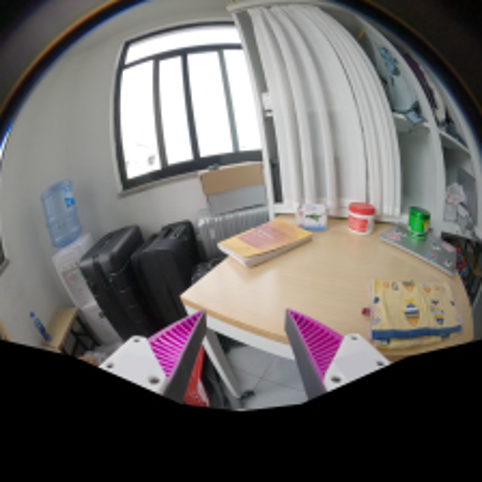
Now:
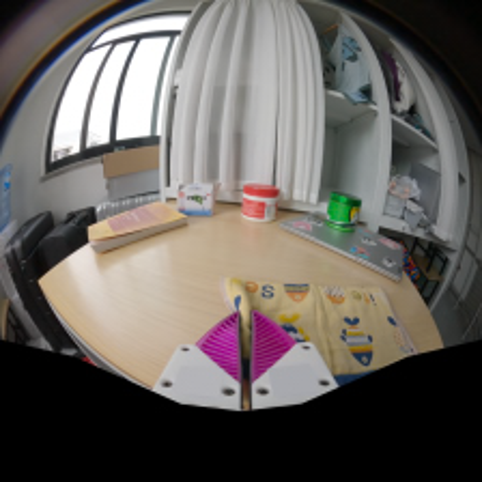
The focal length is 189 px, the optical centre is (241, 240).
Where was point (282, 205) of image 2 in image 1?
[376, 219]
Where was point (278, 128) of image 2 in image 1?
[367, 152]
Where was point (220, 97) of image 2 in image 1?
[314, 124]
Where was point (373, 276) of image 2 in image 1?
[438, 274]
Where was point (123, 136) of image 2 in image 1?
[207, 153]
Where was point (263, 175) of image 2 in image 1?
[359, 194]
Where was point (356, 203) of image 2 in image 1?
[427, 217]
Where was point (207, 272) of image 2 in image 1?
[347, 277]
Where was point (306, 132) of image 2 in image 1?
[388, 156]
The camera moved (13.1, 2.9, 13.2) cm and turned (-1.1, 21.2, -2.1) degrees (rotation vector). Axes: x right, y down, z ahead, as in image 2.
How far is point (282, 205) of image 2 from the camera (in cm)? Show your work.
Match in image 1: (376, 219)
Lens distortion: too large to triangulate
Depth by eye ≈ 58.2 cm
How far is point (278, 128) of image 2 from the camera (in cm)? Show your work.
Match in image 1: (367, 152)
Lens distortion: too large to triangulate
Depth by eye ≈ 47.2 cm
